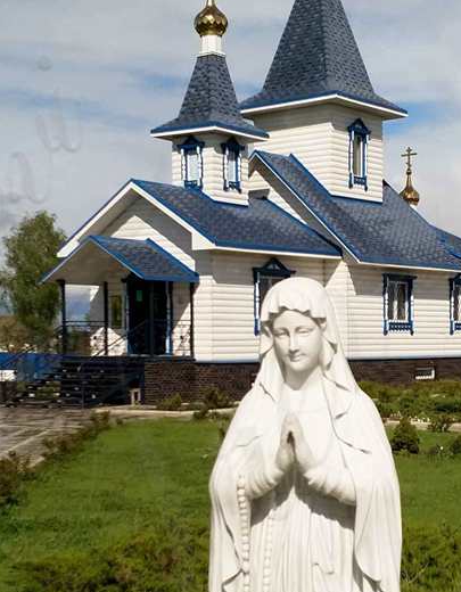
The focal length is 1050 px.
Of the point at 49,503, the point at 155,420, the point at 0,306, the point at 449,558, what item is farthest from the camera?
the point at 0,306

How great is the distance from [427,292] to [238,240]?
7813 millimetres

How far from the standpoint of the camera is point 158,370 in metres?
25.0

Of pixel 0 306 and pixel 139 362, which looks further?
pixel 0 306

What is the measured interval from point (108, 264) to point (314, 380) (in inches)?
930

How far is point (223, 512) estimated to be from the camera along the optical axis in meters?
3.35

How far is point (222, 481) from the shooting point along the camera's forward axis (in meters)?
3.35

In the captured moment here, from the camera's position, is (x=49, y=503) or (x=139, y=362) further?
(x=139, y=362)

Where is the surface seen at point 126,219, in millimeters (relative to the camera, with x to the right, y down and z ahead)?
(-2653, -1950, 27259)

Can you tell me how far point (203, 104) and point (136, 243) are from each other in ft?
13.1

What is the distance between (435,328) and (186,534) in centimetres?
2403

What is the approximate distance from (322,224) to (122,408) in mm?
7422

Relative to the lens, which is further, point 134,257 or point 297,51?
point 297,51

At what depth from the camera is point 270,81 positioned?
3086cm

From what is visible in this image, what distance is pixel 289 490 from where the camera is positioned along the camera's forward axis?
336 centimetres

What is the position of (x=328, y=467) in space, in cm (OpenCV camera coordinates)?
(31, 53, 323)

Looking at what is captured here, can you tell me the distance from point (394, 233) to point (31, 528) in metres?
21.5

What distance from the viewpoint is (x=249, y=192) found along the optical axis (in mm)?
29159

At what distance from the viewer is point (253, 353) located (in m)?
26.1

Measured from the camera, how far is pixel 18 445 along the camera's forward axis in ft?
55.9

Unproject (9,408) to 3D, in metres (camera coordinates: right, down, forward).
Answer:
(-5.25, 2.67, 24.87)

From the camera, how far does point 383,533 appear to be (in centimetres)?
323

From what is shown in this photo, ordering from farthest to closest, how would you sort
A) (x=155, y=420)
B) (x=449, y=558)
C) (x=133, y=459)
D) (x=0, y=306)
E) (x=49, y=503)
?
1. (x=0, y=306)
2. (x=155, y=420)
3. (x=133, y=459)
4. (x=49, y=503)
5. (x=449, y=558)
